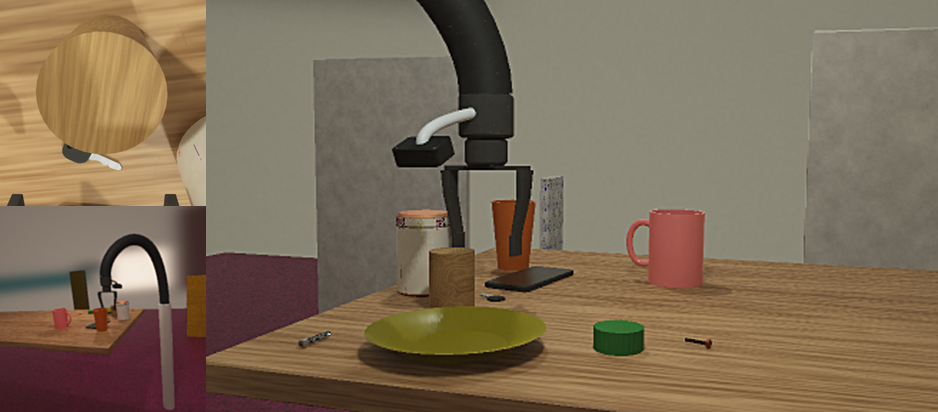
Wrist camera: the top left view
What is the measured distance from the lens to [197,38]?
17.6 cm

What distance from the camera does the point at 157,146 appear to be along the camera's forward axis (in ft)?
0.682

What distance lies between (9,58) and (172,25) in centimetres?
10.9

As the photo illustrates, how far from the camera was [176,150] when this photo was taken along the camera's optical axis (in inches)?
8.20

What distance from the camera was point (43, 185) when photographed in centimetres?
22.7

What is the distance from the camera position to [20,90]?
19.5cm

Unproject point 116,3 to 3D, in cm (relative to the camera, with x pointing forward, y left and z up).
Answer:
(17.0, -0.8, 6.1)

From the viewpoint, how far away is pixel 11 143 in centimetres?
21.3

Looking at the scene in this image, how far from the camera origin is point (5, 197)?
0.234 m

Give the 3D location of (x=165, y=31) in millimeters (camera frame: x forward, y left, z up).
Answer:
(175, -40, 46)

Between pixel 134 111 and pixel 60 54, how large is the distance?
0.038 metres

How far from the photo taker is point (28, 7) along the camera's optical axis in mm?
173

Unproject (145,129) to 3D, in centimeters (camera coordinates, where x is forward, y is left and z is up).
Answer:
(12.0, -1.8, -1.2)

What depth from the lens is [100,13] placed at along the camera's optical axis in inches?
6.80
